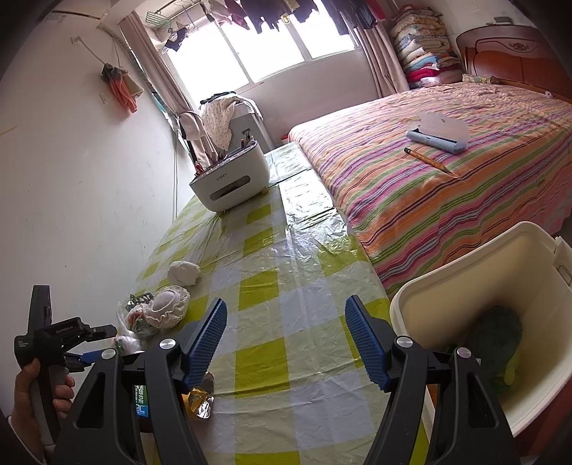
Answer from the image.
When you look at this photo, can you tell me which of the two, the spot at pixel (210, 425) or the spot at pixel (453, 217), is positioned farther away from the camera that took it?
spot at pixel (453, 217)
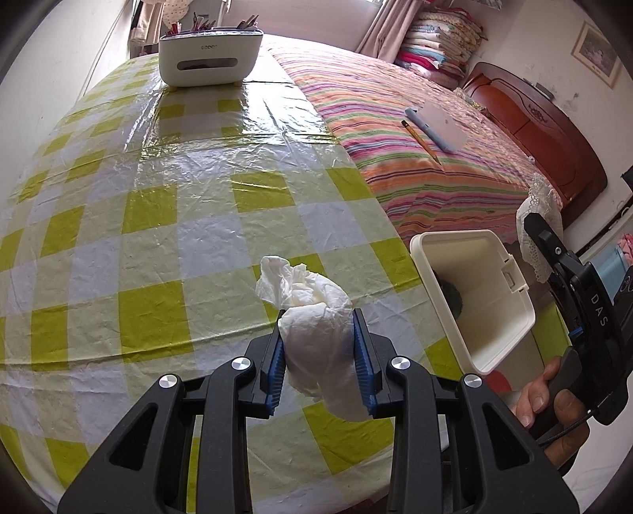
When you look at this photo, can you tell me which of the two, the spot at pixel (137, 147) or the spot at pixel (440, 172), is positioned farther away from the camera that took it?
spot at pixel (440, 172)
